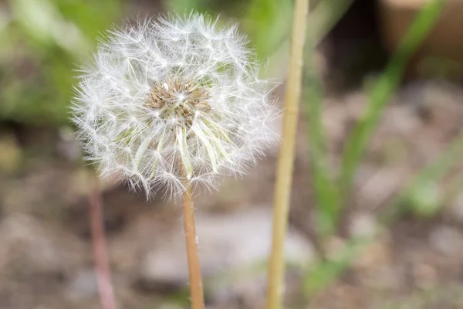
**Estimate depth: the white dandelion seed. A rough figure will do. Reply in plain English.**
I'd say 8 inches.

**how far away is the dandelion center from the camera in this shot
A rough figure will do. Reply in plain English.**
Estimated at 8 inches.

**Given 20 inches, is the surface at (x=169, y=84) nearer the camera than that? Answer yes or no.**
yes

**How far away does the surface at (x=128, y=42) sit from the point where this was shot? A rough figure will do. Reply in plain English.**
Roughly 9 inches from the viewpoint.

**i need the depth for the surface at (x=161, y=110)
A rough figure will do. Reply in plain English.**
Roughly 8 inches.

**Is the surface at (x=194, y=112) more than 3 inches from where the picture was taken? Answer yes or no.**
yes

